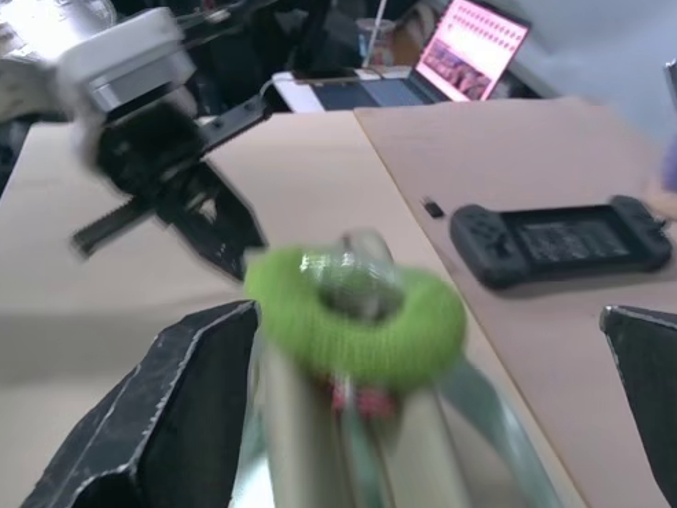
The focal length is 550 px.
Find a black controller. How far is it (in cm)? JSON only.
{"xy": [511, 249], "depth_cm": 46.8}
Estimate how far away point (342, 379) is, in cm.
18.7
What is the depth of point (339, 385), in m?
0.188
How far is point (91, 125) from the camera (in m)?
0.244
